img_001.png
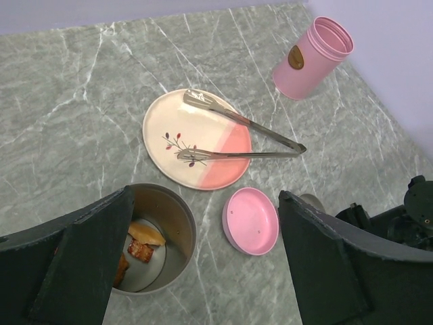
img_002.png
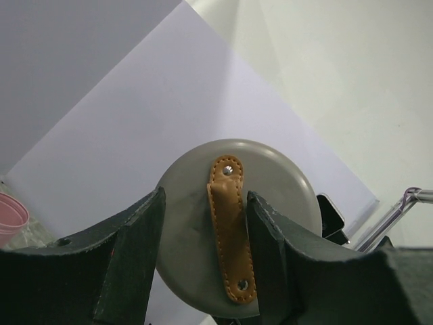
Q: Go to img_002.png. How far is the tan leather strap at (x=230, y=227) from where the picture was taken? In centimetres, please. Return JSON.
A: {"estimate_cm": 14.0}
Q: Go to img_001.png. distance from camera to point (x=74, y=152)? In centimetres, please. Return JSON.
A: {"estimate_cm": 40.5}
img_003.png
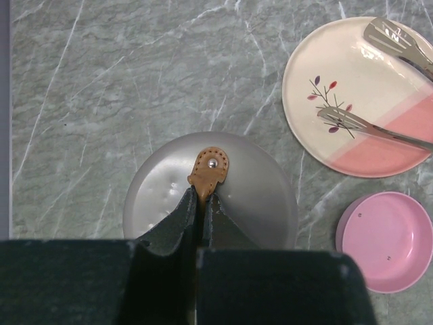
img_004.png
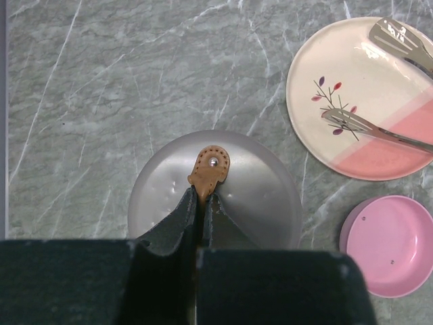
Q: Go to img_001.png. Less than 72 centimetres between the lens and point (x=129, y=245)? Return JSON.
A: {"estimate": true}
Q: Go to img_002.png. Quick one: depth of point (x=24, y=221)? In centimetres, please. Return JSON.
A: {"estimate_cm": 56.1}
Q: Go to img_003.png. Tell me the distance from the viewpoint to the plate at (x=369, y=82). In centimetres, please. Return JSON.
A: {"estimate_cm": 33.7}
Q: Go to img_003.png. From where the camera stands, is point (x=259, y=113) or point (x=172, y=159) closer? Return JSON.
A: {"estimate": "point (x=172, y=159)"}
